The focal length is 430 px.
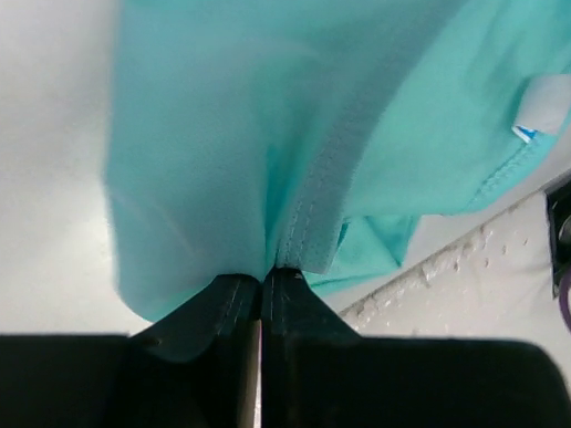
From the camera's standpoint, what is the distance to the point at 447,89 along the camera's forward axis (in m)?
0.23

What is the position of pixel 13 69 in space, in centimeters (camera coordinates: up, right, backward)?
(6.2, -11.6, -18.1)

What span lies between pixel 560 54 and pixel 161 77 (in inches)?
8.77

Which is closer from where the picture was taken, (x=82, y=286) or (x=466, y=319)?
(x=82, y=286)

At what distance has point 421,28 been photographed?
220mm

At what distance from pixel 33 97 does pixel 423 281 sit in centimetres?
27.4

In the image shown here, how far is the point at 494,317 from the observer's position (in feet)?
1.23

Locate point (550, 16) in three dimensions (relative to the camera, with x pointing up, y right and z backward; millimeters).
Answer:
(109, 146, -237)

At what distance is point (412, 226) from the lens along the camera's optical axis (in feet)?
0.96

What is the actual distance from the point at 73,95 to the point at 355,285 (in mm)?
208

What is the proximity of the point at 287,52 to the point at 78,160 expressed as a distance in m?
0.11

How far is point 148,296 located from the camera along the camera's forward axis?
24.4 centimetres

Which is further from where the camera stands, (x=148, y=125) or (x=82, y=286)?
(x=82, y=286)

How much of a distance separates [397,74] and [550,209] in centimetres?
20.2

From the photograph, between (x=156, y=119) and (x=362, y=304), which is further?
(x=362, y=304)

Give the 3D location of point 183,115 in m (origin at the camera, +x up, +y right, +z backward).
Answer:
(0.048, -0.050, -0.209)

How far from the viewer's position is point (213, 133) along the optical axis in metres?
0.21

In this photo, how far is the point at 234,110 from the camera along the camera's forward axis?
0.21 m

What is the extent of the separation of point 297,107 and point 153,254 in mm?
110

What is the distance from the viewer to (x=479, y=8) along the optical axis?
8.74 inches

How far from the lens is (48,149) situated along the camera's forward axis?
19.9 cm

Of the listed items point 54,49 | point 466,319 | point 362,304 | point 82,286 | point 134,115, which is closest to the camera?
point 54,49

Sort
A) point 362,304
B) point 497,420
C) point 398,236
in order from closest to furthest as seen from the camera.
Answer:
point 497,420, point 398,236, point 362,304
